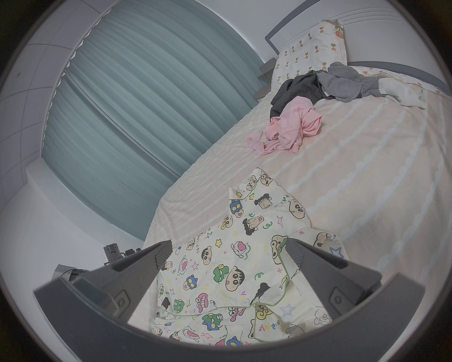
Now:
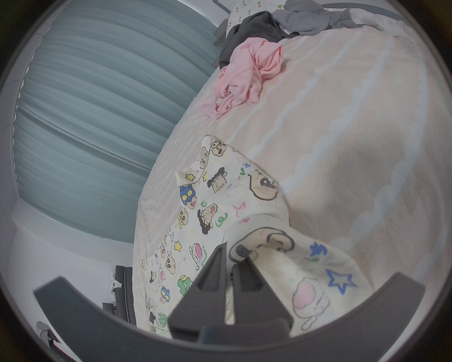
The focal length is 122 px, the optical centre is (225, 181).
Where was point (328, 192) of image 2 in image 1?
[330, 217]
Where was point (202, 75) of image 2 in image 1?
[243, 104]
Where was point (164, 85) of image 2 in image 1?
[209, 105]
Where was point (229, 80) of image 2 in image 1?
[281, 133]
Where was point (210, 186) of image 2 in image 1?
[257, 204]
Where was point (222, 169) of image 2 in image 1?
[267, 194]
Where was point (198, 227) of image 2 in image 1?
[241, 230]
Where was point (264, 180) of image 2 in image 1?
[297, 206]
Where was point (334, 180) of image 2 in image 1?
[334, 211]
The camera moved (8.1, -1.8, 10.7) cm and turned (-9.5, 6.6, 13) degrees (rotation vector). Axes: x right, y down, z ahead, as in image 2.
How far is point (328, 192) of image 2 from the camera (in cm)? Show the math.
Same point in image 1: (330, 217)
Lens distortion: too large to triangulate
Depth ~ 8.8 cm
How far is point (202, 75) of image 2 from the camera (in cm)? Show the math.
Same point in image 1: (243, 104)
Lens distortion: too large to triangulate
Depth ~ 96.7 cm
